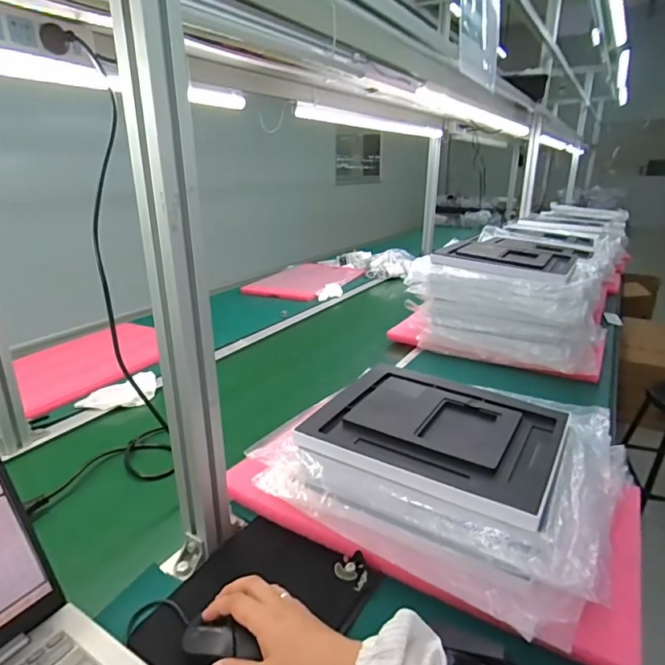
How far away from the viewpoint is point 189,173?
42.5 cm

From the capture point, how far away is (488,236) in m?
1.57

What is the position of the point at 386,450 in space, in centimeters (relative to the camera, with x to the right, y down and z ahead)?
(6.8, 14.9, 59.2)

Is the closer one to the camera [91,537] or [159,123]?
[159,123]

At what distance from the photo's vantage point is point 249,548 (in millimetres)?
565

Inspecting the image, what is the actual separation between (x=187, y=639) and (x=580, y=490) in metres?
0.43

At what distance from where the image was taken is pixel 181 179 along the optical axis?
41.9cm

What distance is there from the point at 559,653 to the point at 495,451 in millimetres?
214

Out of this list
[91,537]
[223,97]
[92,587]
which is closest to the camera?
[92,587]

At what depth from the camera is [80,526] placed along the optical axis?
62.0 centimetres

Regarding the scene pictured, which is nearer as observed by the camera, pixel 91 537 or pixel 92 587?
pixel 92 587

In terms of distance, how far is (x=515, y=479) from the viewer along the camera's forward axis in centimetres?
53.4

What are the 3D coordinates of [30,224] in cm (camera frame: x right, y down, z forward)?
(-47.4, -17.0, 73.9)

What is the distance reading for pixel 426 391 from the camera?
2.364ft

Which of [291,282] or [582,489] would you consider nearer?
[582,489]

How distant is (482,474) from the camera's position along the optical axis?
54.4cm

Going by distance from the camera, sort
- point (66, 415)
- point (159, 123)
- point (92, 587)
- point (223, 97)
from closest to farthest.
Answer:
point (159, 123), point (92, 587), point (66, 415), point (223, 97)

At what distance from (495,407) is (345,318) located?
78.5 centimetres

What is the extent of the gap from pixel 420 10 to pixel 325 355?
174.9 centimetres

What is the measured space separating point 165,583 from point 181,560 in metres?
0.03

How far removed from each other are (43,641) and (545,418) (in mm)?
630

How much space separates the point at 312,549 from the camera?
565mm

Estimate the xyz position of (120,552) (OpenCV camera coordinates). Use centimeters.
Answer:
(-25.0, 26.1, 55.6)
